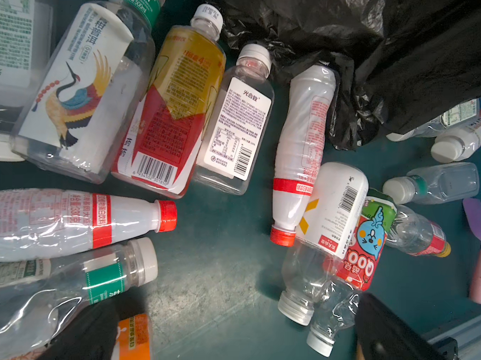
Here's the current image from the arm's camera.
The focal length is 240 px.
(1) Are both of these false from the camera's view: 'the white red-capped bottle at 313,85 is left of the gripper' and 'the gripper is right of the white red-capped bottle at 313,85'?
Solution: yes
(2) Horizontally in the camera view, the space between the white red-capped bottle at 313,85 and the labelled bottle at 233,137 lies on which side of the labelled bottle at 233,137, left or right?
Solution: right
